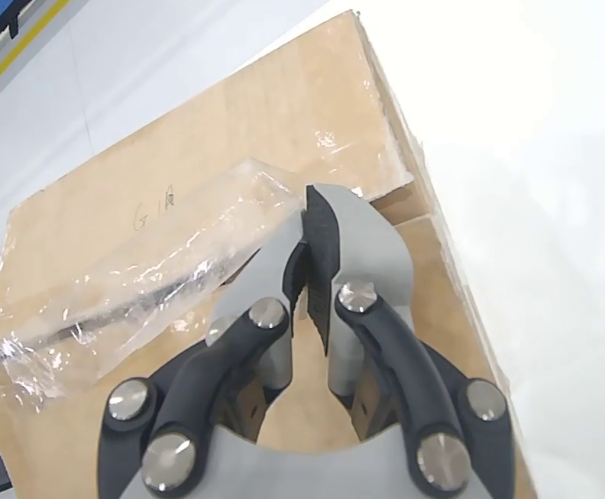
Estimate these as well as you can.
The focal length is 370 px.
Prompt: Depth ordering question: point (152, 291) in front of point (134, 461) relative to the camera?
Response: nope

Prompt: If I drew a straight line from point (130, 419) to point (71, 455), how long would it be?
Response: approximately 18.4 centimeters

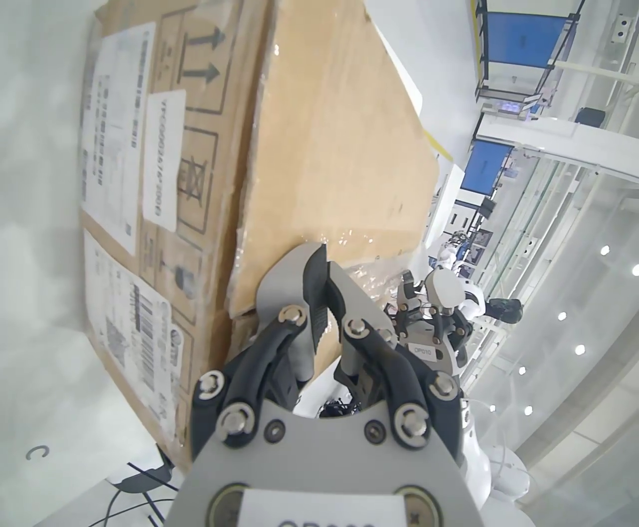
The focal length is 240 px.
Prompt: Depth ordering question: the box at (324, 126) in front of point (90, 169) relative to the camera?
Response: yep

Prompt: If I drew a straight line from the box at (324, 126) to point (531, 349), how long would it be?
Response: approximately 779.0 centimeters

